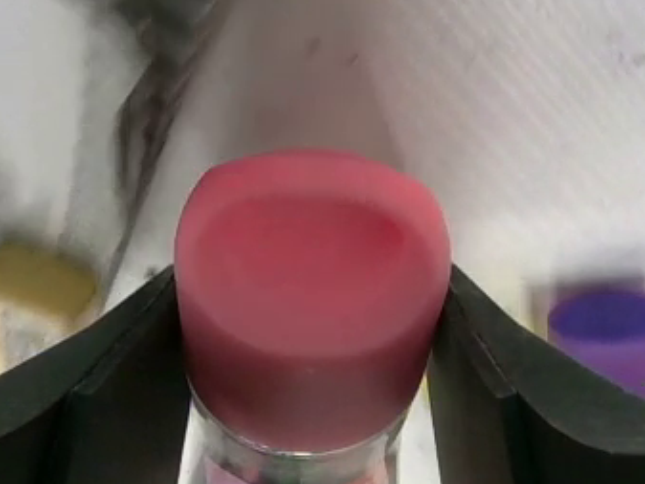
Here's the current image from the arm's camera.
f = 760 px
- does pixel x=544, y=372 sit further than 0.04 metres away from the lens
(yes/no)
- Yes
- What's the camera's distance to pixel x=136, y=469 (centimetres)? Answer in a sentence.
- The range from the camera to pixel x=136, y=469 is 10.1 centimetres.
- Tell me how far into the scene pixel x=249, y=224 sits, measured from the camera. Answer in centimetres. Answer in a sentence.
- Pixel x=249, y=224 is at a depth of 11.5 centimetres.
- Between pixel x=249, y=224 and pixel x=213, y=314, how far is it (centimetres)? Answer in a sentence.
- The segment joining pixel x=213, y=314 and pixel x=249, y=224 has a length of 1.4 centimetres.
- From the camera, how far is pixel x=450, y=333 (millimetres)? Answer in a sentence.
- Pixel x=450, y=333 is at a depth of 109 millimetres.
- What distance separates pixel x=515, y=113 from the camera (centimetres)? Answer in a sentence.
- In camera coordinates, pixel x=515, y=113 has a depth of 13.8 centimetres.
